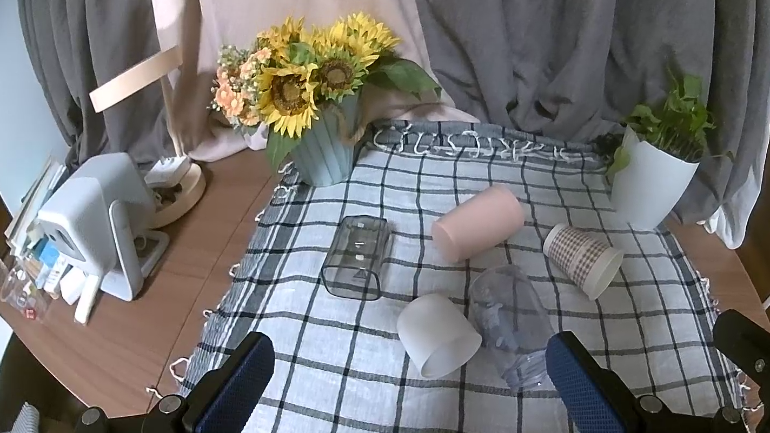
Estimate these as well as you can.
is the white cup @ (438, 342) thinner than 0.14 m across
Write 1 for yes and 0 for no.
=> 1
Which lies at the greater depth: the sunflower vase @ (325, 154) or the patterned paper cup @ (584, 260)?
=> It would be the sunflower vase.
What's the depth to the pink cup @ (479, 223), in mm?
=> Maybe 403 mm.
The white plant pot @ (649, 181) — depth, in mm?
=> Roughly 411 mm from the viewpoint.
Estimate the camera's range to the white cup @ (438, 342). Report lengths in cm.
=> Maybe 28.4 cm.
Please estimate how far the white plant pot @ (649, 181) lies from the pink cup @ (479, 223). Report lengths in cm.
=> Somewhere around 29.5 cm.
